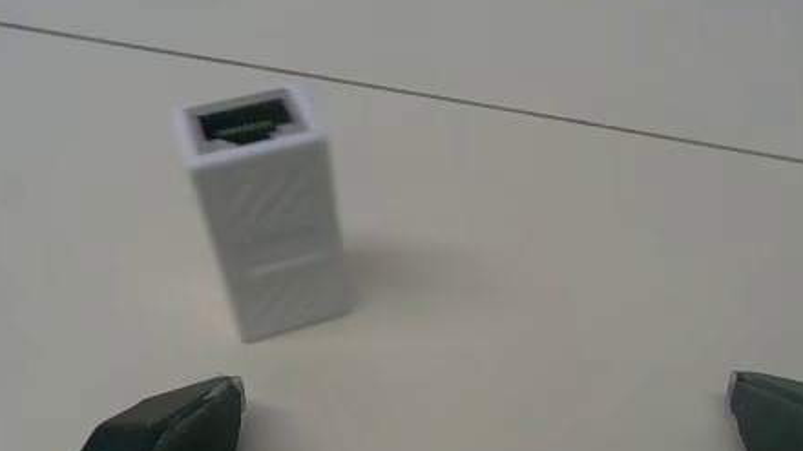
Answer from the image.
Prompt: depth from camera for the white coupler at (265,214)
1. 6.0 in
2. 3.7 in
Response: 2

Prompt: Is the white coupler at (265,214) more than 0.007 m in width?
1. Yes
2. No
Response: 1

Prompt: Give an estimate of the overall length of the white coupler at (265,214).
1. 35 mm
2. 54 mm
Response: 1

